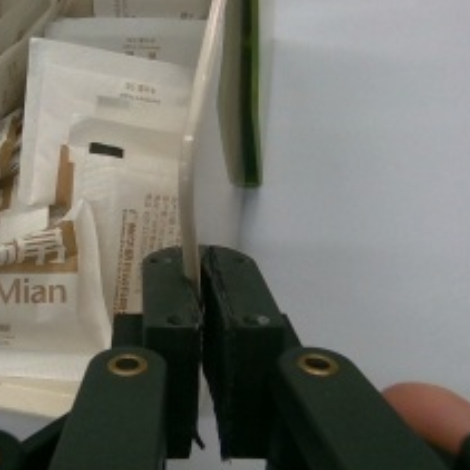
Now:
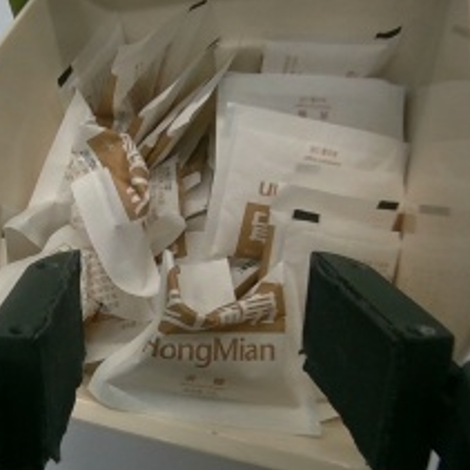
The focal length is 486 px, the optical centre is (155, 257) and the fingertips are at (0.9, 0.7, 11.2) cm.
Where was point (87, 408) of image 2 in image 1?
out of view
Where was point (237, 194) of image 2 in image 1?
[50, 137]
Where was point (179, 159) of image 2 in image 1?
[16, 113]
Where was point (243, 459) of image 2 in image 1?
[26, 410]
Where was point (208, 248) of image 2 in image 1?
[27, 197]
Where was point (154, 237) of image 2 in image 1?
out of view
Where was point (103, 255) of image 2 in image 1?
out of view
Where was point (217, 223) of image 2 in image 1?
[32, 170]
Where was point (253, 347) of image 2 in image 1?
[40, 288]
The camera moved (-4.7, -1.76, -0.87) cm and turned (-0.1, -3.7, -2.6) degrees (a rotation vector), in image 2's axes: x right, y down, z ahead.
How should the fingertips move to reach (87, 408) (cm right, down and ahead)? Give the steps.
In image 1: out of view, so can't triangulate
Depth ~ 14.0 cm
Right of the camera = (x - centre x) * depth / focal length = (87 - 155) * 14.0 / 486 = -2.0 cm
Down from the camera = (y - centre y) * depth / focal length = (408 - 257) * 14.0 / 486 = 4.3 cm
From the fingertips = (right, down, depth) - fingertips = (-2.0, 4.3, 14.0) - (0.9, 0.7, 11.2) = (-2.9, 3.6, 2.8) cm
Between the fingers? no
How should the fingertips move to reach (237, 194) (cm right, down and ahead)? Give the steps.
In image 1: (50, 137)
Lens distortion: small
Corrected for the turn = (50, 137) rotated by (0.1, 3.7, 2.6) degrees = (88, 134)
Shift in x = 88 - 237 = -149 px
Pixels from centre = 88 - 155 = -67 px
Depth = (focal length * move right - pixels from centre * move ahead) / shift = (486 * (-4.7) - (-67) * (-0.87)) / (-149) = (-2284.2 - 58.29) / (-149) = -2342.49 / (-149) = 15.7 cm
Right of the camera = (x - centre x) * depth / focal length = (237 - 155) * 15.7 / 486 = 2.6 cm
Down from the camera = (y - centre y) * depth / focal length = (194 - 257) * 15.7 / 486 = -2.0 cm
From the fingertips = (right, down, depth) - fingertips = (2.6, -2.0, 15.7) - (0.9, 0.7, 11.2) = (1.7, -2.7, 4.5) cm
Between the fingers? no
